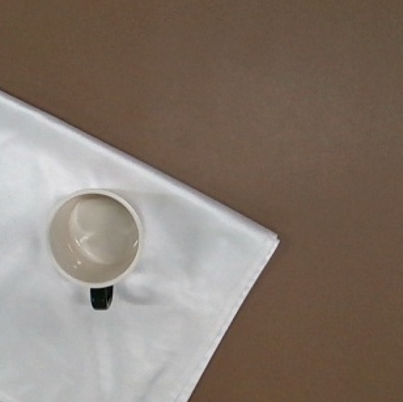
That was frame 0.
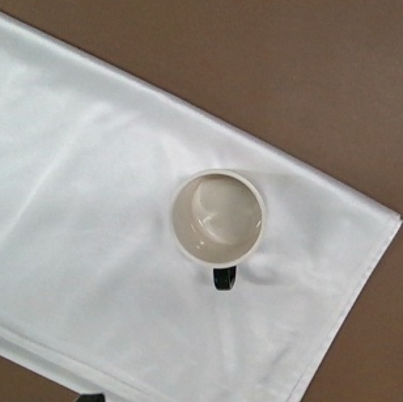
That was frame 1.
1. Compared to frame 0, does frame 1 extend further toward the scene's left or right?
left
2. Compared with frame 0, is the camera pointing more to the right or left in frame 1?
left
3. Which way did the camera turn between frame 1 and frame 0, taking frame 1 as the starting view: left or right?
right
